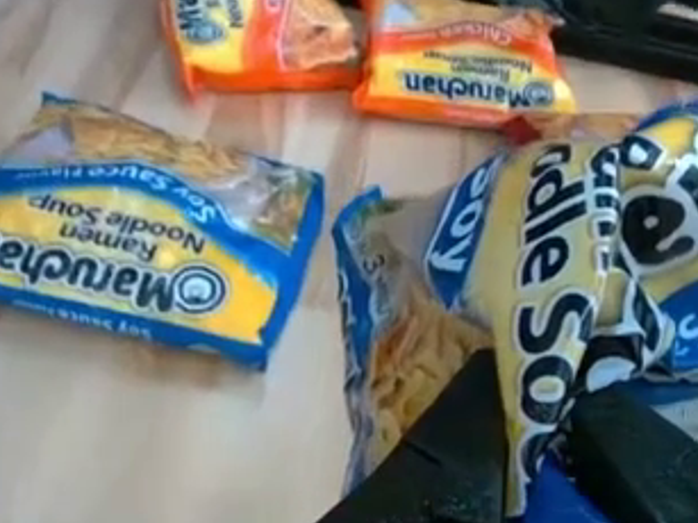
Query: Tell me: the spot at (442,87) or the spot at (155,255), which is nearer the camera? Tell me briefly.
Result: The spot at (155,255).
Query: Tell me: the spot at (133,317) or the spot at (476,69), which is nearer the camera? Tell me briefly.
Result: The spot at (133,317).
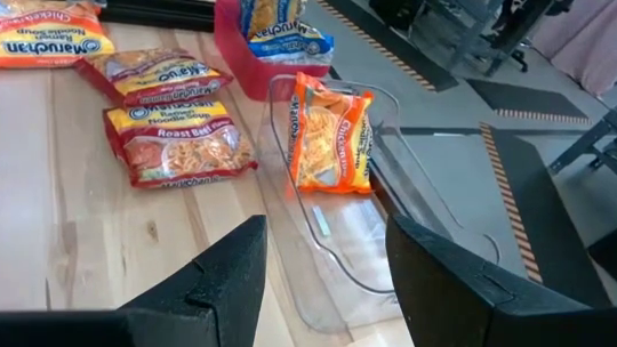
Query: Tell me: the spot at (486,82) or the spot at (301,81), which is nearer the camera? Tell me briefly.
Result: The spot at (301,81).
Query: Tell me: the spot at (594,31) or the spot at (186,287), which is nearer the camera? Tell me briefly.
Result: The spot at (186,287).
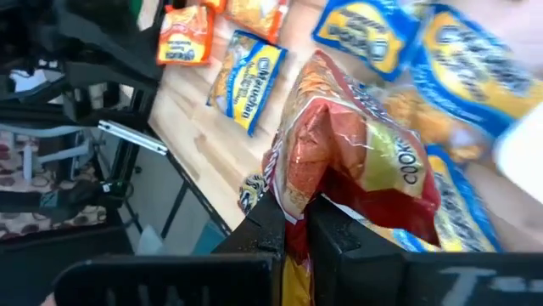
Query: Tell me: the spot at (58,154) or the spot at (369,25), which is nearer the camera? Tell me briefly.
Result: The spot at (369,25).
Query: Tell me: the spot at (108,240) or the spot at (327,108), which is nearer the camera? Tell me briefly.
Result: The spot at (327,108).
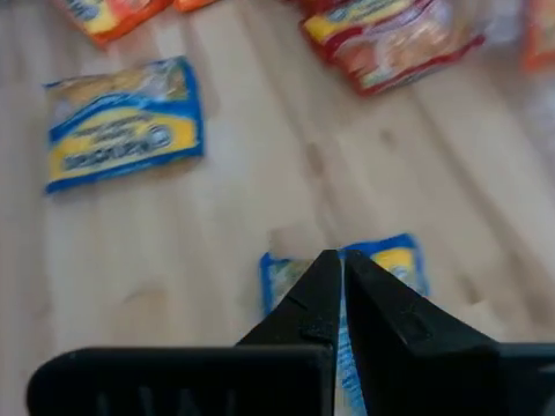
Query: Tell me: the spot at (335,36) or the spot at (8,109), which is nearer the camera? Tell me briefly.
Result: The spot at (335,36).
